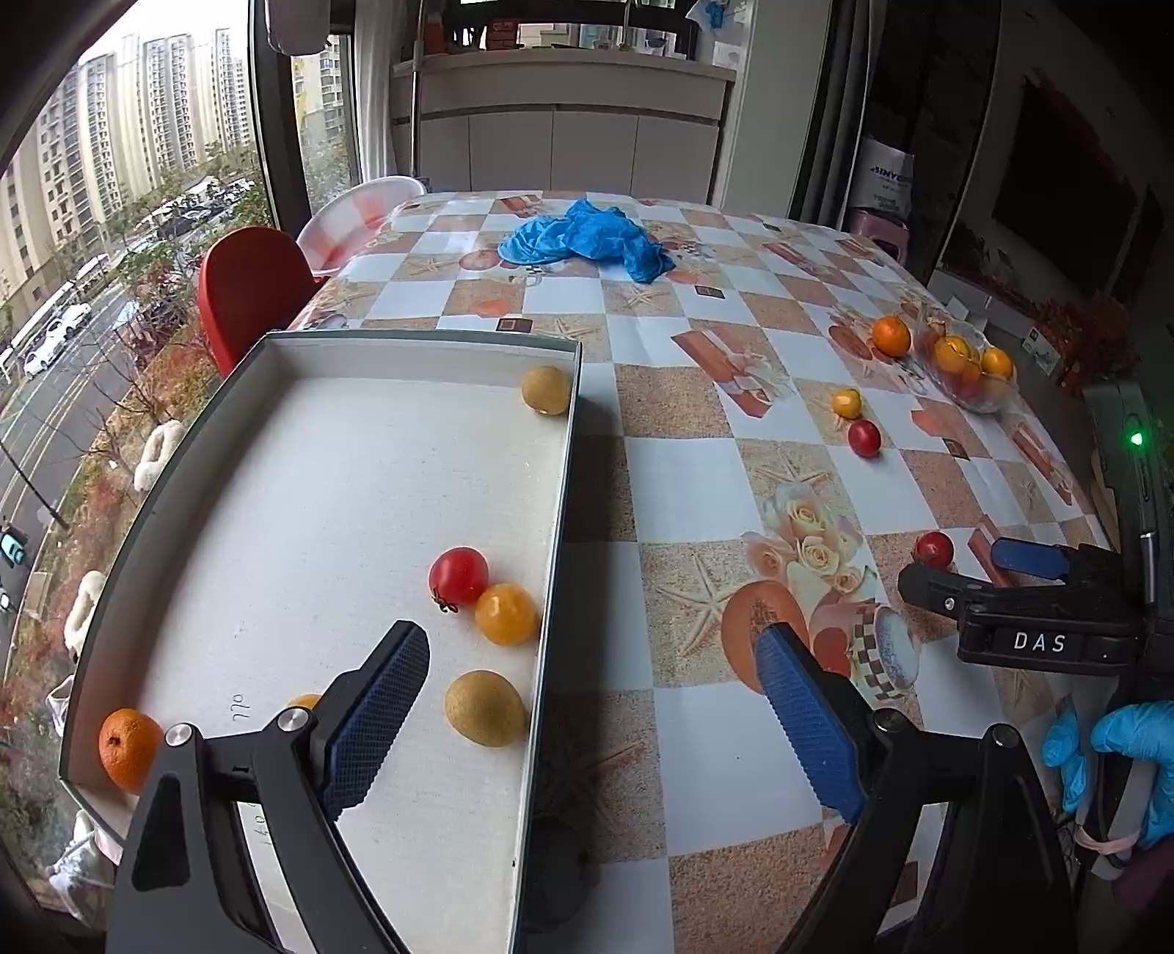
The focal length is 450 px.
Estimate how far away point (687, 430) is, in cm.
24.7
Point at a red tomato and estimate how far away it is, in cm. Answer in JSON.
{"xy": [459, 577], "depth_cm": 15.8}
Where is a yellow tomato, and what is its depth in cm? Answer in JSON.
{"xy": [507, 613], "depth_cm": 15.3}
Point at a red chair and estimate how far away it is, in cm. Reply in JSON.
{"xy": [250, 287], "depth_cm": 62.8}
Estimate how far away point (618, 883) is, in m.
0.114
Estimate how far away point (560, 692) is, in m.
0.157
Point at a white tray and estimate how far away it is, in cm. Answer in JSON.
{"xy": [309, 456], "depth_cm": 20.9}
